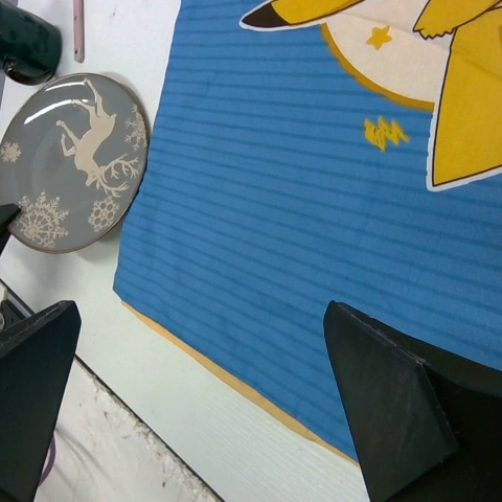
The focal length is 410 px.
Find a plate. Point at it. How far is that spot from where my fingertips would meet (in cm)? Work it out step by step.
Where the fingertips would meet: pixel (199, 307), depth ≈ 14.9 cm
Plate: pixel (71, 157), depth ≈ 50.1 cm
Forward = object depth - fingertip depth = 50.1 - 14.9 = 35.2 cm
Right of the fingertips ≈ -15.5 cm
Down from the fingertips ≈ -13.3 cm
Distance = √(forward² + right² + down²) = √(35.2² + (-15.5)² + (-13.3)²) = 40.7 cm
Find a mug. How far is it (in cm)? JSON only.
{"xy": [18, 44], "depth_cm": 52.5}
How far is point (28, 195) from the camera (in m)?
0.497
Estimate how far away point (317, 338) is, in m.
0.301
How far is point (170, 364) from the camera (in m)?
0.410
